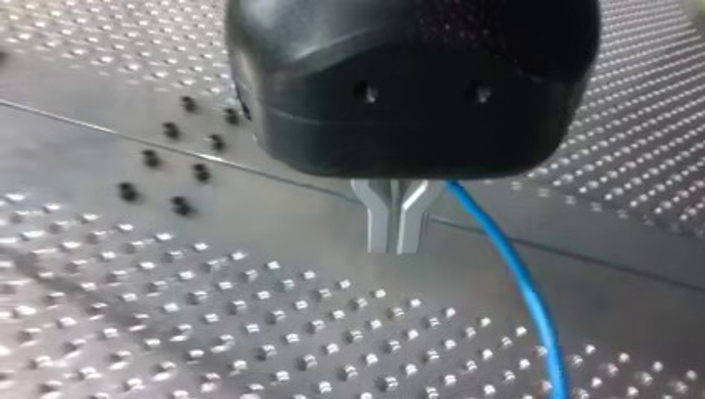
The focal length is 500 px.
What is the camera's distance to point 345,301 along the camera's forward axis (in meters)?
0.269

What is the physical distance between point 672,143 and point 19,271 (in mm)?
499

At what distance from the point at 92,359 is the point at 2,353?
3.6cm

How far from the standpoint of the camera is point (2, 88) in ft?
1.060

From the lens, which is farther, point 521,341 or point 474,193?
point 474,193

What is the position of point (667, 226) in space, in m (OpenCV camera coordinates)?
(0.227, 0.012, 0.370)

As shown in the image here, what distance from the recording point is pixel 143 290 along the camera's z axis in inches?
9.79

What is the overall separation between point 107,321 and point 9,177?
111 mm

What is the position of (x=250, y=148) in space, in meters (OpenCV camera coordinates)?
(-0.070, -0.041, 0.333)

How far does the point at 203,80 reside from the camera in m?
0.373

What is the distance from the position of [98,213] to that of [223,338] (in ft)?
0.334

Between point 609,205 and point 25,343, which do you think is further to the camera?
point 609,205

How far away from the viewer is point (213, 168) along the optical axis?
31.4 centimetres

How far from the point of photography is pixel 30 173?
0.282 meters

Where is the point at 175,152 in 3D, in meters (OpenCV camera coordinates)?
(-0.114, -0.037, 0.319)

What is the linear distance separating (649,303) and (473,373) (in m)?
0.138

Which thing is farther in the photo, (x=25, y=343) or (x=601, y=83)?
(x=601, y=83)

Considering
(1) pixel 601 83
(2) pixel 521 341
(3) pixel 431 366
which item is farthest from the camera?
(1) pixel 601 83

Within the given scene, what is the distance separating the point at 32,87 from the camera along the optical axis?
1.083ft

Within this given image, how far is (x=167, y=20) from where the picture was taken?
418mm

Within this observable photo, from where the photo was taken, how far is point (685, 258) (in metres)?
0.350

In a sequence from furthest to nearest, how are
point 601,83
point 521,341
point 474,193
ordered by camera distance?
point 601,83 → point 474,193 → point 521,341

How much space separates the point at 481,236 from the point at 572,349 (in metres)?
0.084
